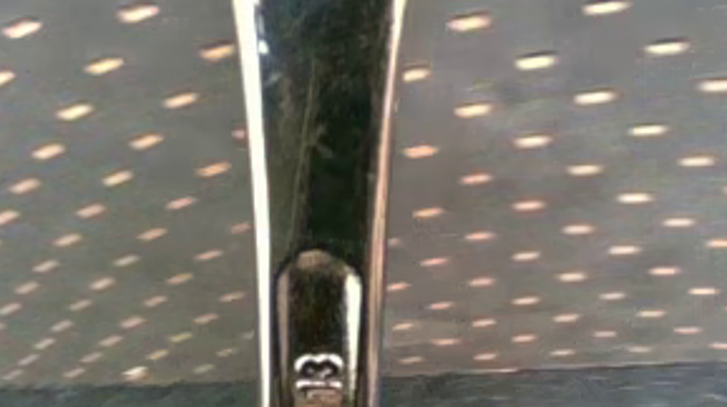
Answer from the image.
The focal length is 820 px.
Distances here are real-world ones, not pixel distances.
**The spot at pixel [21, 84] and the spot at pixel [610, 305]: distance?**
183 millimetres

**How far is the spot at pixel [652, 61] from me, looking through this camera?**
173 millimetres

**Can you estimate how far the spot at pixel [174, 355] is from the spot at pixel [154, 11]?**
164 millimetres

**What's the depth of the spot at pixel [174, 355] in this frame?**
291 millimetres

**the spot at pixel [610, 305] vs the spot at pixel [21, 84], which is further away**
the spot at pixel [610, 305]

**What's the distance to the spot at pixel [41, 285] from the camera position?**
251 millimetres

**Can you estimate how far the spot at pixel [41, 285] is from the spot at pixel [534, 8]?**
175 millimetres

